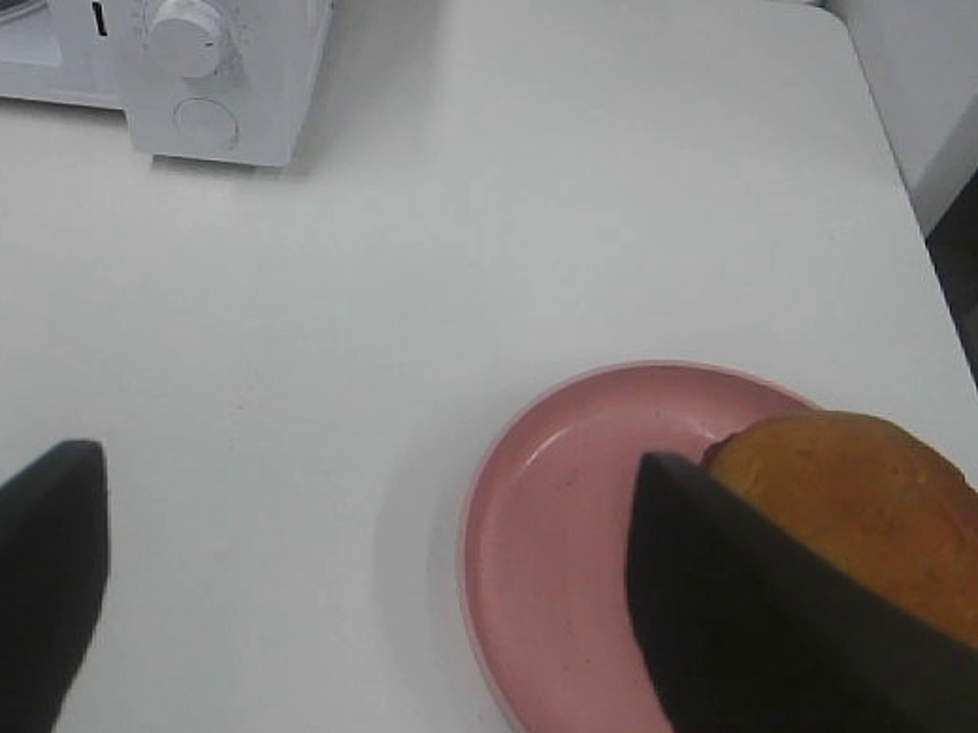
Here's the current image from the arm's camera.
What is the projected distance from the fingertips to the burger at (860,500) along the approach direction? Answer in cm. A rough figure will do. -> 18
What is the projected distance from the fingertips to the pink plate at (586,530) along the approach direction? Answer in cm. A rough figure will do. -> 24
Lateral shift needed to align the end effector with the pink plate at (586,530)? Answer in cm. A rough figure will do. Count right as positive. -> 10
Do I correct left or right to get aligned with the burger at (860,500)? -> right
